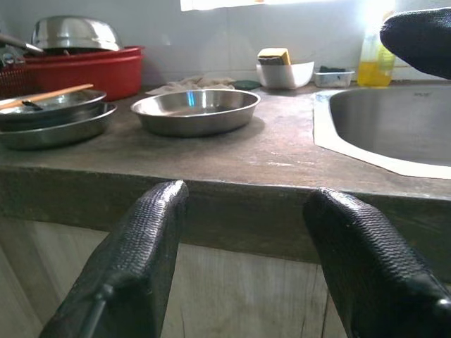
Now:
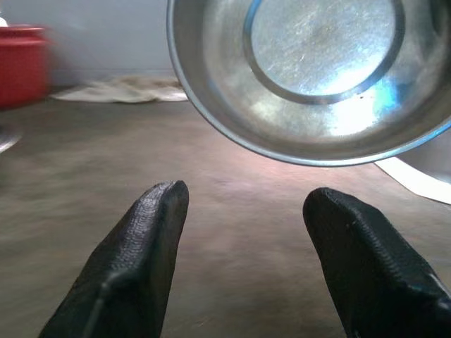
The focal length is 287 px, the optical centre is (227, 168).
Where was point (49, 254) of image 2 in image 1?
[125, 154]
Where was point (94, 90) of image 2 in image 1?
[168, 87]
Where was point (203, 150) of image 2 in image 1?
hidden
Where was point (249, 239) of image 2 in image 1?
[207, 155]
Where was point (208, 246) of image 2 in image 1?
[188, 156]
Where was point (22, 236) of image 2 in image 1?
[117, 149]
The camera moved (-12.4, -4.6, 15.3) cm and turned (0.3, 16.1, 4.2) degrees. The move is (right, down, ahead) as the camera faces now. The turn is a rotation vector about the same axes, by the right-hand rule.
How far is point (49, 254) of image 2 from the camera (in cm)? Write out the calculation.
Match in image 1: (125, 154)
Lens distortion: small
Corrected for the turn = (125, 154) rotated by (-0.3, -16.1, -4.2) degrees = (20, 165)
Shift in y = 165 - 254 = -89 px
Pixels from centre = 165 - 168 = -3 px
Depth = (focal length × move down - pixels from centre × move ahead) / shift = (287 × (-4.6) - (-3) × 15.3) / (-89) = (-1320.2 - (-45.9)) / (-89) = -1274.3 / (-89) = 14.3 cm
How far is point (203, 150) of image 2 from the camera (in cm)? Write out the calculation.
Match in image 1: hidden, so can't triangulate
Depth ≈ 27.5 cm
